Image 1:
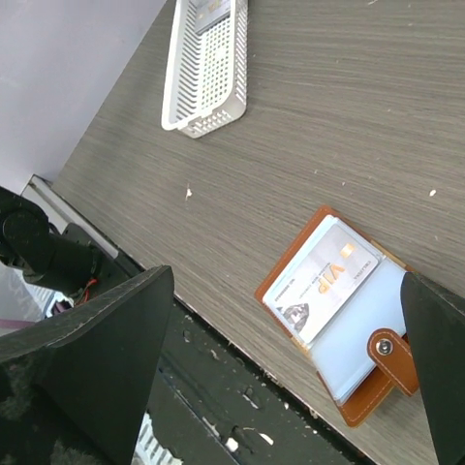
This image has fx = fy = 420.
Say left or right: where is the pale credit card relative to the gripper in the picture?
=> Right.
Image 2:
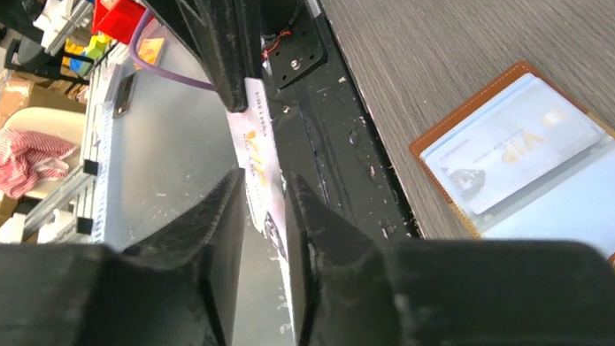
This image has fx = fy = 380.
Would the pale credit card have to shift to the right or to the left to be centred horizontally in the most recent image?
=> Left.
